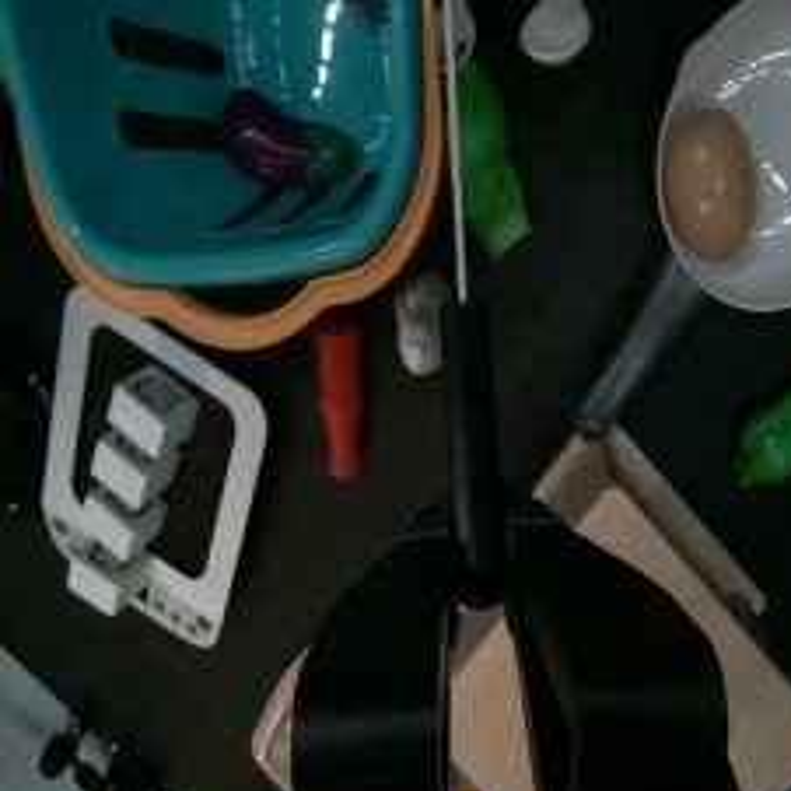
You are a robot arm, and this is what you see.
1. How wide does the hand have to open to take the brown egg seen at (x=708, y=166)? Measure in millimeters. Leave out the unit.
43
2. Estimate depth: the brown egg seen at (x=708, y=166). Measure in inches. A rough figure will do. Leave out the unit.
11
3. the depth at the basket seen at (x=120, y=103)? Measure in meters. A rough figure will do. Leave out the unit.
0.28
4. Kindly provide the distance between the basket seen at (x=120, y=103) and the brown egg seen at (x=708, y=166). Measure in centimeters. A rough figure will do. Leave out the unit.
30
